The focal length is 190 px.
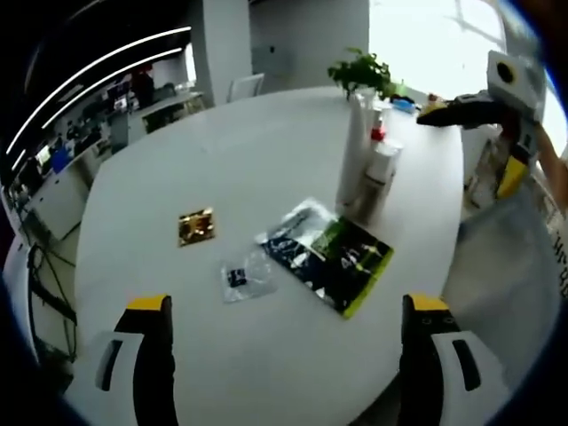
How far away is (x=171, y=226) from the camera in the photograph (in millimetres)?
278

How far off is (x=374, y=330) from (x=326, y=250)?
0.120 metres

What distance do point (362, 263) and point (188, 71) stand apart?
5.015 meters

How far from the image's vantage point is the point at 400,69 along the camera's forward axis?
4.659ft

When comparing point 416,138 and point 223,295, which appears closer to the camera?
point 223,295

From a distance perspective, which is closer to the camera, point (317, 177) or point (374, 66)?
point (317, 177)

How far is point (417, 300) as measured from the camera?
77mm

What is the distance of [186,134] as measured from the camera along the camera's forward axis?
605mm

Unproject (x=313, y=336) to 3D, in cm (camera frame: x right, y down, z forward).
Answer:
(2.7, 13.0, 16.5)

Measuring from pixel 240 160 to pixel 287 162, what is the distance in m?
0.110

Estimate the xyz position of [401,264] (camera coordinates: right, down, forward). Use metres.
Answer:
(0.155, 0.071, 0.218)

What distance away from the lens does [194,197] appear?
1.080ft

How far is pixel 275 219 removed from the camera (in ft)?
0.932

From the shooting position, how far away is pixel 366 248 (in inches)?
9.38

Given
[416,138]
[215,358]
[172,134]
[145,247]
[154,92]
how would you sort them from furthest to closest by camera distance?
[154,92], [172,134], [416,138], [145,247], [215,358]

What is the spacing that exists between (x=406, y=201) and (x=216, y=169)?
15.90 inches

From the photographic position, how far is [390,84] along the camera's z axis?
0.724 m
